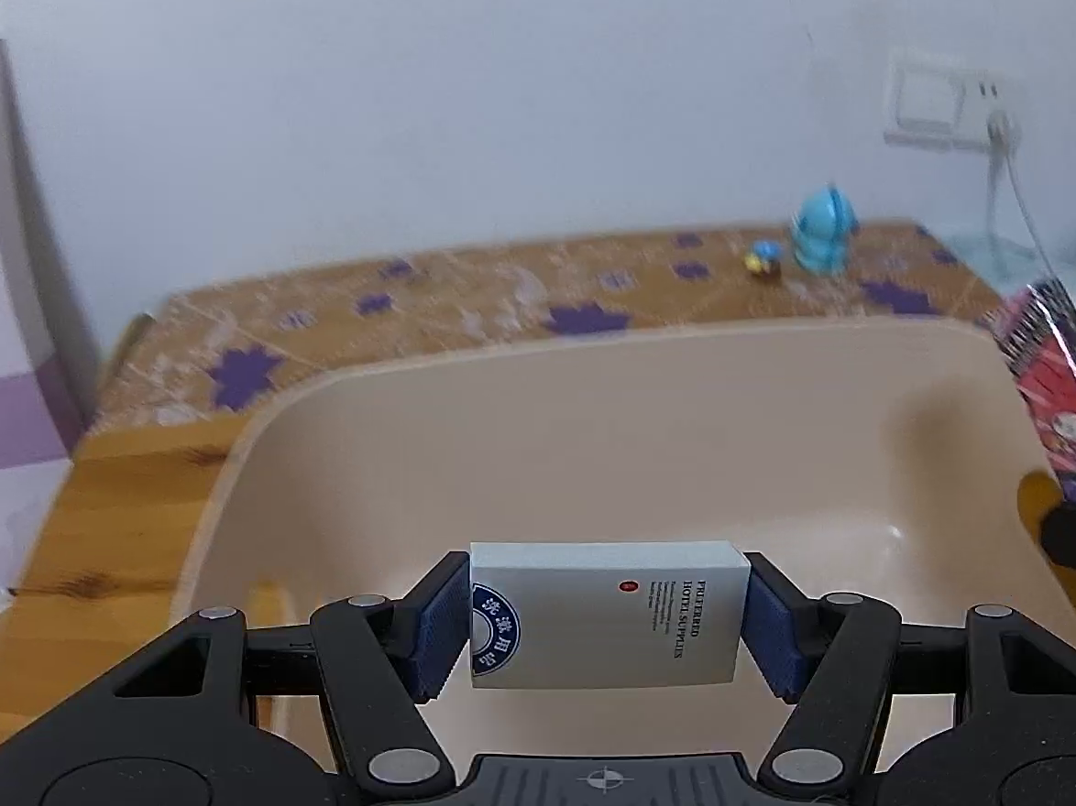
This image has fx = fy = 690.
**What is the depth value of the tiny figurine located at <825, 223>? Use inches. Answer in a sentence.**
Its depth is about 20.1 inches.

**How long is the small white box physically? Use inches. Answer in a sentence.**
It measures roughly 2.0 inches.

